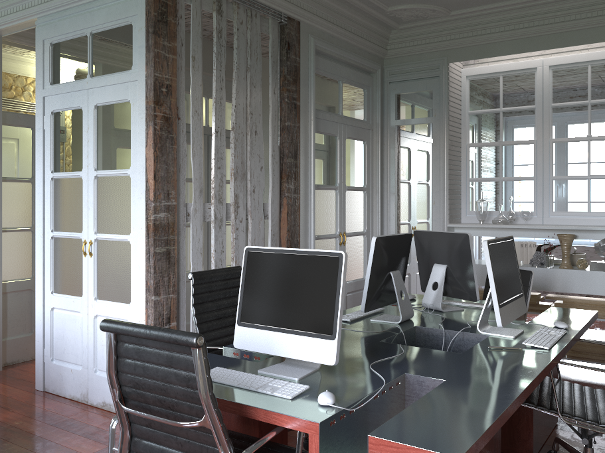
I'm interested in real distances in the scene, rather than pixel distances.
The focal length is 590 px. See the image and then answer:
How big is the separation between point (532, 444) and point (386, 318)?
3.35 feet

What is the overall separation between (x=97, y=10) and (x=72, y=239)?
1594mm

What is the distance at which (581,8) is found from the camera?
4547mm

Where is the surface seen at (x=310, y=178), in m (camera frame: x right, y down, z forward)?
(0.06, -0.37, 4.58)

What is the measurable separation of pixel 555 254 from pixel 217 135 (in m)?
6.25

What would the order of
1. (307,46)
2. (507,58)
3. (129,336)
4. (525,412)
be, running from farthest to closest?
(507,58)
(307,46)
(525,412)
(129,336)

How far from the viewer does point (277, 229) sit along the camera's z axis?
14.2 feet

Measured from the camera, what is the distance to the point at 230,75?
596 cm

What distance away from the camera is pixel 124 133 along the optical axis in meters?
3.83

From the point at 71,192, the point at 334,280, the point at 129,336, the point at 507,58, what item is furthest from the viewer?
the point at 507,58

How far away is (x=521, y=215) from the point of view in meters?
5.18

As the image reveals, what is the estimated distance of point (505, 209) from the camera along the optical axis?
5387 millimetres

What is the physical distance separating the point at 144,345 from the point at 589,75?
15.0 feet

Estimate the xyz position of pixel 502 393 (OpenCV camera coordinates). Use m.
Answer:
(0.69, 0.58, 2.07)

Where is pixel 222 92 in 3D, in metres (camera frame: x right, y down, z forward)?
(-0.52, -0.87, 3.79)

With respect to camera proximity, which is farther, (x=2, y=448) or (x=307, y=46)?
(x=307, y=46)

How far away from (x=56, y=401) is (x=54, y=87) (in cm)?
225

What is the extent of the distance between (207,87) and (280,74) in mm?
1718

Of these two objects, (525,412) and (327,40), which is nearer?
(525,412)

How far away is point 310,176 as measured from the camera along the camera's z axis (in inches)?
180

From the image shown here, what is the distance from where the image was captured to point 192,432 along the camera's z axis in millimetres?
1839

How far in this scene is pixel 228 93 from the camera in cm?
609

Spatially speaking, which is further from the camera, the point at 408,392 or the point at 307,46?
the point at 307,46
